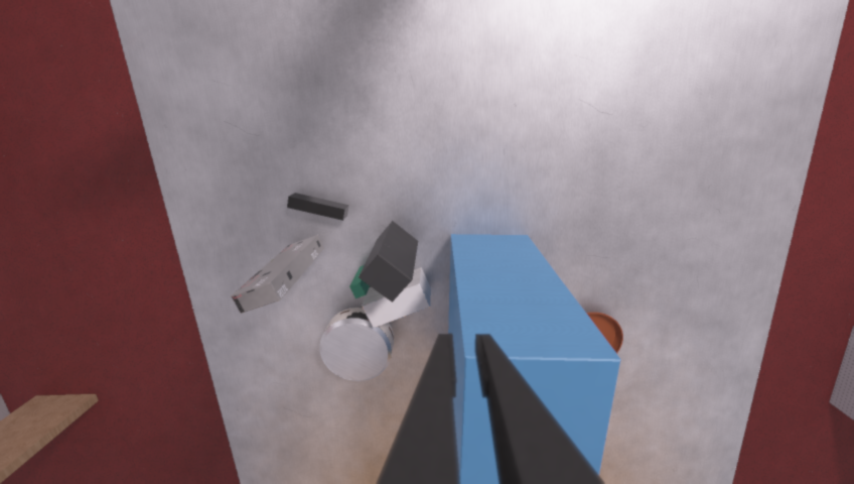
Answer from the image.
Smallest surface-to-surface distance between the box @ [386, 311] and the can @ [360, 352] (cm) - 0.5 cm
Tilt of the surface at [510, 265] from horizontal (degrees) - 90°
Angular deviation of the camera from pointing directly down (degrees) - 18°
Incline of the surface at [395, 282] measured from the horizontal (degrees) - 0°
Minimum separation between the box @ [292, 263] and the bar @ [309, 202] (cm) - 2.9 cm
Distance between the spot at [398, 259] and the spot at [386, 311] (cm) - 9.0 cm
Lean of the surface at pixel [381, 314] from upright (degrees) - 90°
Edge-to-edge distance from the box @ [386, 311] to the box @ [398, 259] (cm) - 1.8 cm
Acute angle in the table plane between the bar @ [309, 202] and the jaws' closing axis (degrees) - 13°
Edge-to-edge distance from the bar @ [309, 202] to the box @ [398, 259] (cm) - 4.2 cm
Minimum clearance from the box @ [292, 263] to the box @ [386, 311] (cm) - 7.0 cm
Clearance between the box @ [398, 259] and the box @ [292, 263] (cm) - 6.3 cm
